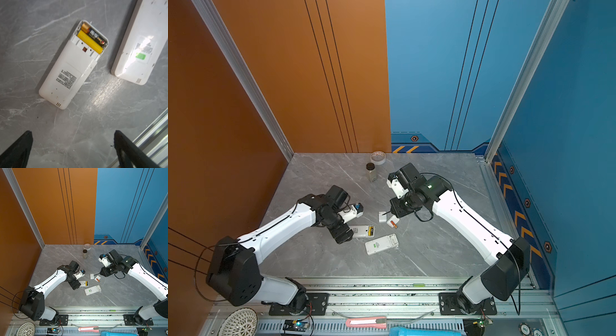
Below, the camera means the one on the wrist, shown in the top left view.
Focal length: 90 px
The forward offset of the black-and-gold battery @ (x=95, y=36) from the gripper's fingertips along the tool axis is 9 centimetres.
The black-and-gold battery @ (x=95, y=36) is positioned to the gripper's right.
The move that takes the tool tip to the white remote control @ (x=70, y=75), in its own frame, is 0 centimetres left, 3 centimetres up and 7 centimetres forward.
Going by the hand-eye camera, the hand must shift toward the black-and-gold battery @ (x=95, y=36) up.
